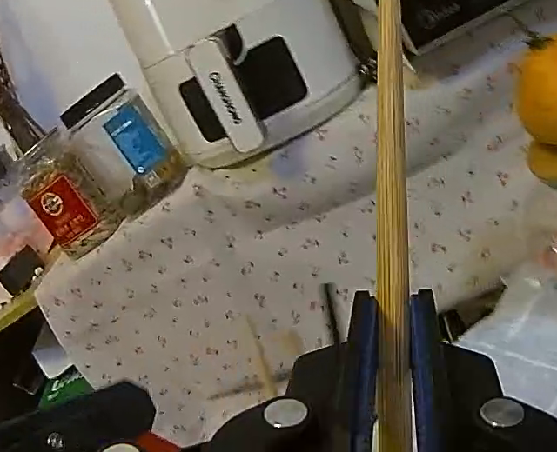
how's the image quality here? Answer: it's a bit soft and grainy, with the background slightly blurry.
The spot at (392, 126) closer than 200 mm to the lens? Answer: Yes
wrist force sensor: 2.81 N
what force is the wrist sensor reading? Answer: the wrist force sensor reads 2.81 N.
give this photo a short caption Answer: gripper holding up a long wooden stick
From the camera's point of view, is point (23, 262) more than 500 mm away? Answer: Yes
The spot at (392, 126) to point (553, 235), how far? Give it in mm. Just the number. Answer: 305
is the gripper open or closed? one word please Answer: closed
